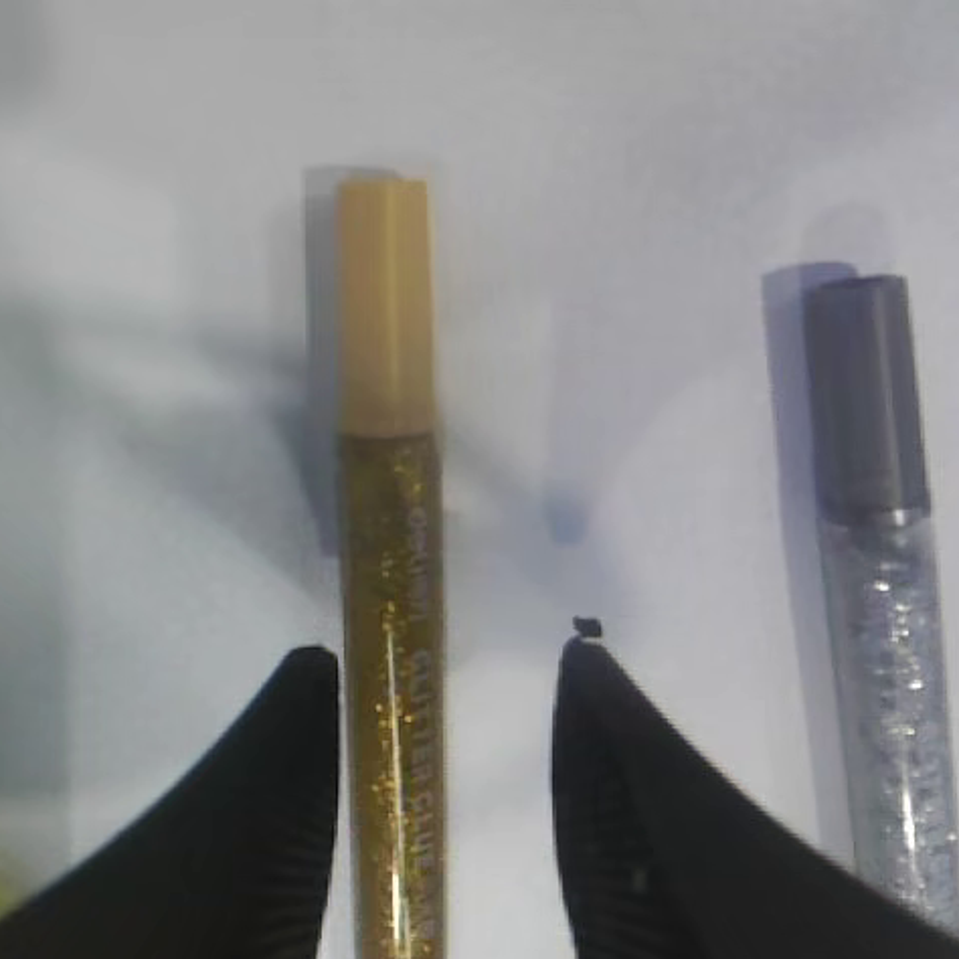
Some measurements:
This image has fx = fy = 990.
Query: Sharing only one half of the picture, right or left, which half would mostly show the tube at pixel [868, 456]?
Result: Right
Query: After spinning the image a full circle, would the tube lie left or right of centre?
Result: Right
